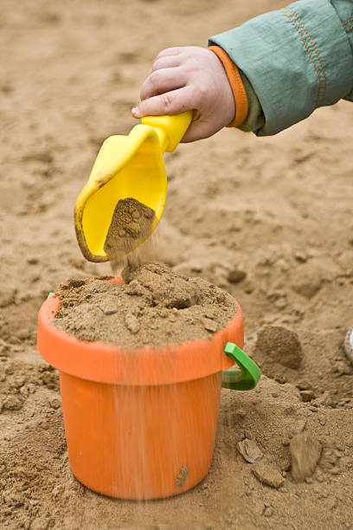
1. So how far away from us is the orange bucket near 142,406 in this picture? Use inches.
24.5 in.
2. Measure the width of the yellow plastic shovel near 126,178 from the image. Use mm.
63 mm.
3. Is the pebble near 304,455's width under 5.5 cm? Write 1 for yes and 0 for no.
1
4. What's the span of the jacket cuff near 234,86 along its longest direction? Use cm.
6.9 cm.
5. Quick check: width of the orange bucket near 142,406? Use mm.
157 mm.
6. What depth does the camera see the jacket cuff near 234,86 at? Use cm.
75.4 cm.
